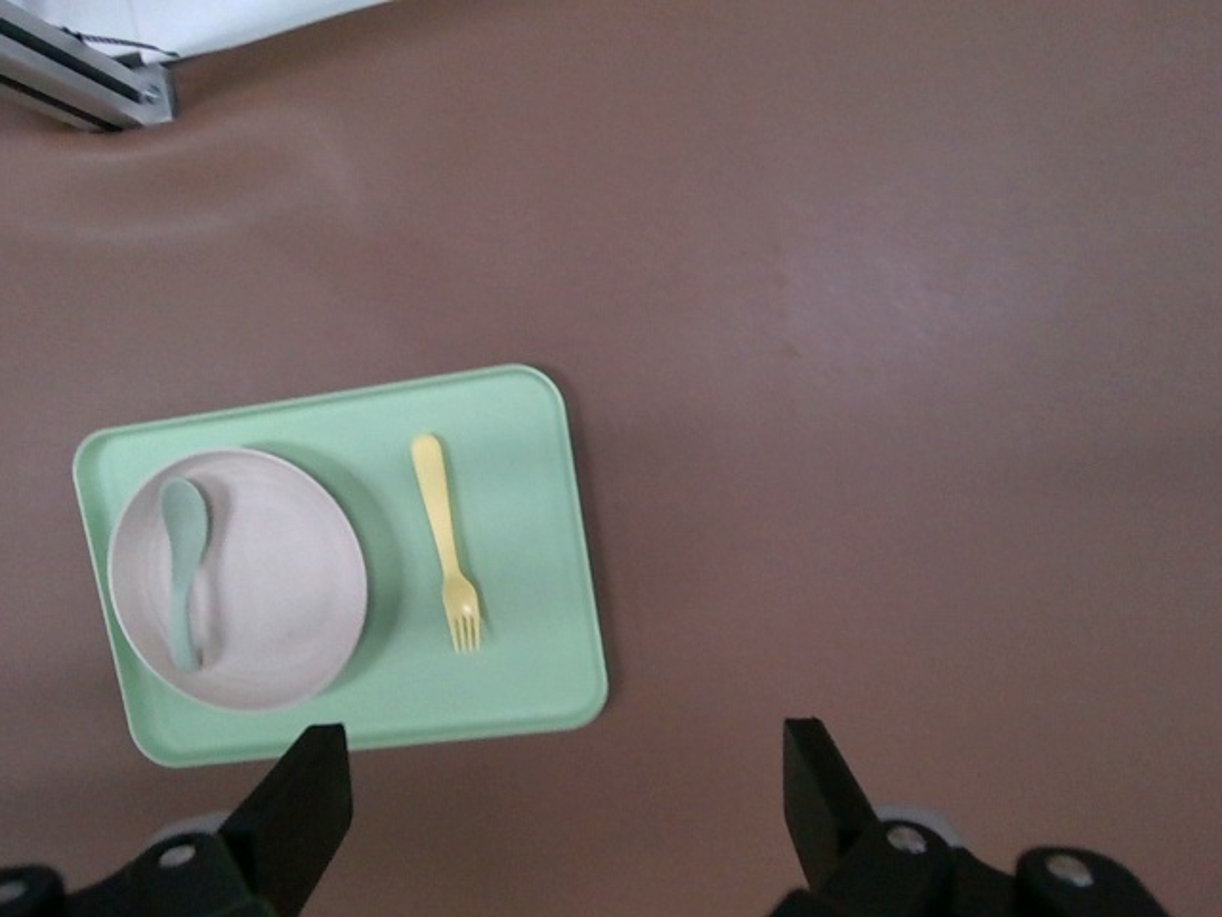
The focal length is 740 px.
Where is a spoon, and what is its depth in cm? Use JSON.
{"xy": [184, 511], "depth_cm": 53.7}
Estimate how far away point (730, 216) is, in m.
0.49
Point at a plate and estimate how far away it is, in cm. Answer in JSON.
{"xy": [277, 591], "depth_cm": 54.9}
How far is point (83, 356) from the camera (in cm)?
54.7
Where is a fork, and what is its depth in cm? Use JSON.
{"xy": [461, 597], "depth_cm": 53.7}
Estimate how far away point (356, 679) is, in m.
0.55
